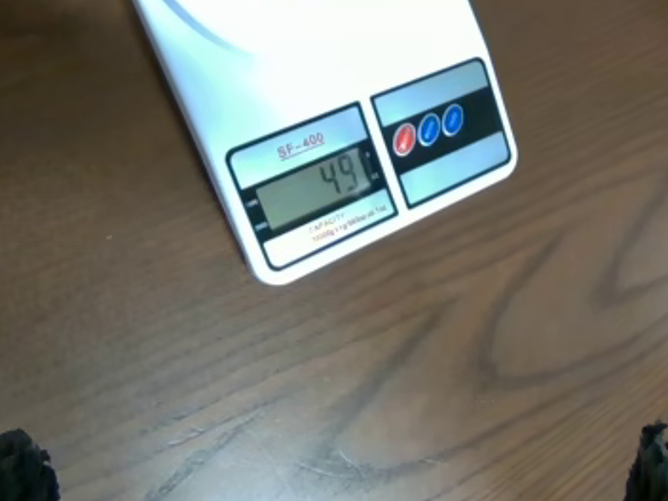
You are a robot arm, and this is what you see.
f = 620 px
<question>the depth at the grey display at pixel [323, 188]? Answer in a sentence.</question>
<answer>From where the picture was taken, the grey display at pixel [323, 188] is about 27.6 cm away.</answer>
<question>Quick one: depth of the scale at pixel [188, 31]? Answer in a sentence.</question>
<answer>Relative to the camera, the scale at pixel [188, 31] sits at a depth of 25.2 cm.</answer>
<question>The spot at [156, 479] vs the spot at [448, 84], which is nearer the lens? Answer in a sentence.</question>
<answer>Comparing the spot at [156, 479] with the spot at [448, 84], the nearer to the camera is the spot at [156, 479].</answer>
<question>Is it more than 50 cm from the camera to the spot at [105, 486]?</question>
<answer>No.</answer>
